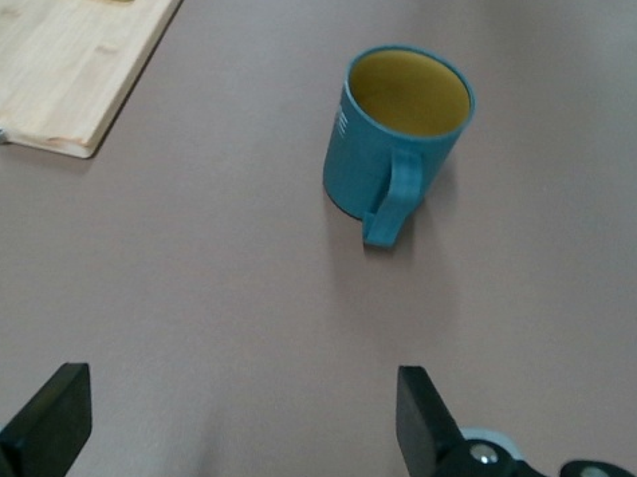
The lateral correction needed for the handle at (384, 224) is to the right.
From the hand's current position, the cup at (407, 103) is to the right.
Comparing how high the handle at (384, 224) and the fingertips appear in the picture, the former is higher.
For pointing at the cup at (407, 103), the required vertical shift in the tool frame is up.
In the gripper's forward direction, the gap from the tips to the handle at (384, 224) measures 6.3 in.
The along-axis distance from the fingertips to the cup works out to 8.1 in.
